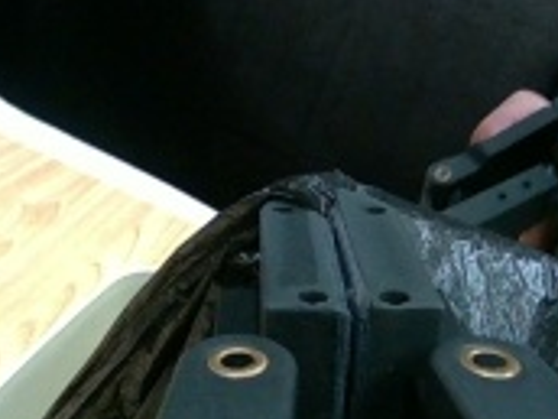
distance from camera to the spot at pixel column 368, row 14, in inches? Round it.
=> Around 50 in.
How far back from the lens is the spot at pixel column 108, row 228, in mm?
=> Close to 541 mm.
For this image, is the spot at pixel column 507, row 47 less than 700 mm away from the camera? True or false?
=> false
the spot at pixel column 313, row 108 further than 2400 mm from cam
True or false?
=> false
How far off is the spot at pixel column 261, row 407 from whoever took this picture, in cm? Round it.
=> It's 7 cm away.
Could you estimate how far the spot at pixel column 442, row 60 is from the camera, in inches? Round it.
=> I'd estimate 50 in.
